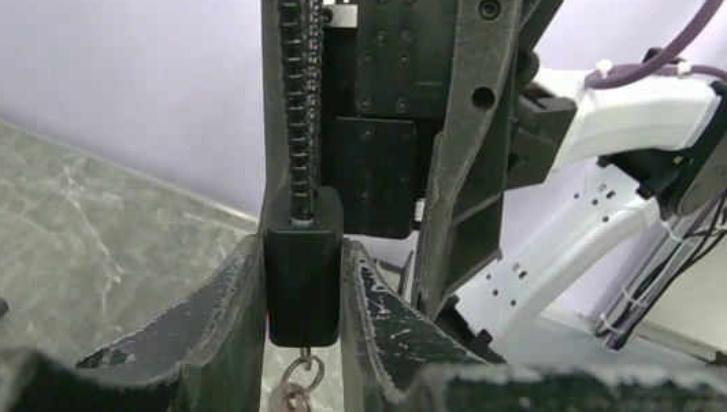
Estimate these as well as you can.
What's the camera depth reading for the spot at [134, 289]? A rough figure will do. 66 cm
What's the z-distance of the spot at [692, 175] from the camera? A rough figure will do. 50 cm
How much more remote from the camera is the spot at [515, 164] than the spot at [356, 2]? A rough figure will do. 11 cm
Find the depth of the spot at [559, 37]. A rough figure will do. 73 cm
